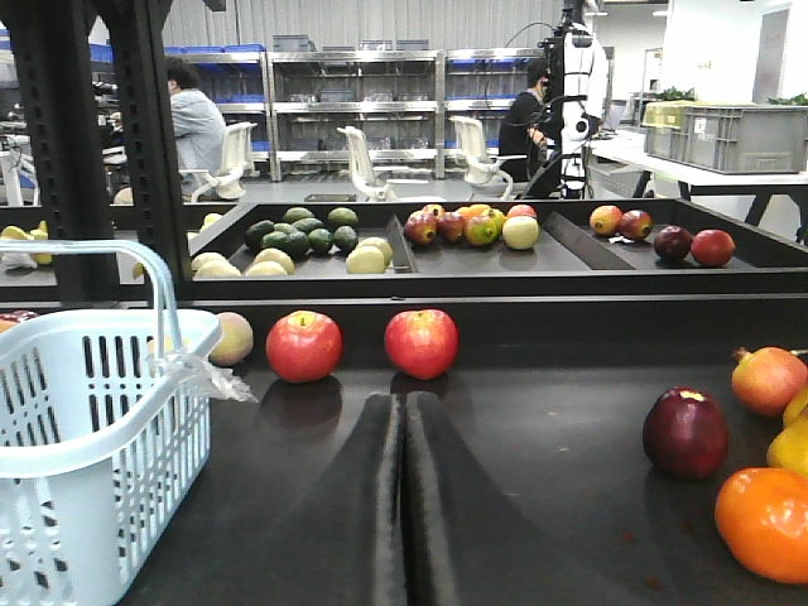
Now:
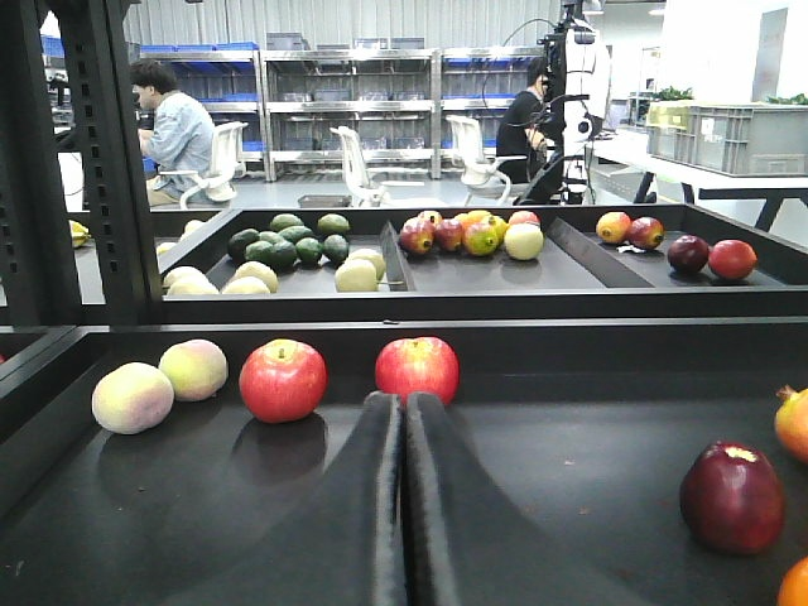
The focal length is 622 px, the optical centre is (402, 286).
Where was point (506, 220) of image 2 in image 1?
[505, 213]
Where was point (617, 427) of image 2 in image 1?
[597, 386]
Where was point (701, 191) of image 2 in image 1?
[693, 187]
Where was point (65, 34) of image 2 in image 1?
[114, 43]
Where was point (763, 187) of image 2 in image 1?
[752, 184]
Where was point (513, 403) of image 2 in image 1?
[506, 368]
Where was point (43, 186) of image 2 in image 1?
[89, 176]
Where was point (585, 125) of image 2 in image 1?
[582, 125]
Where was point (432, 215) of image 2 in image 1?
[435, 208]
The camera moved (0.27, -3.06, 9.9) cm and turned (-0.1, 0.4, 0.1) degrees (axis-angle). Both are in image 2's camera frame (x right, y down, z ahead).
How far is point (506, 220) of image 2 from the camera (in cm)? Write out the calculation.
In image 1: (505, 213)
Lens distortion: small
Corrected for the turn = (505, 213) rotated by (0.1, -0.4, -0.1) degrees = (500, 212)
Shift in y = 212 − 220 = -8 px, too small to triangulate
Estimated depth ≈ 155.1 cm
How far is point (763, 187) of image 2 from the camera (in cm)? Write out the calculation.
In image 1: (752, 184)
Lens distortion: small
Corrected for the turn = (752, 184) rotated by (0.1, -0.4, -0.1) degrees = (746, 183)
Shift in x = 746 − 763 = -17 px
Pixels from centre = 746 − 402 = 344 px
Depth = (focal length × move right − pixels from centre × move ahead) ÷ shift = (622 × 0.27 − 344 × 9.9) ÷ (-17) = (167.94 − 3405.6) ÷ (-17) = -3237.66 ÷ (-17) = 190.5 cm
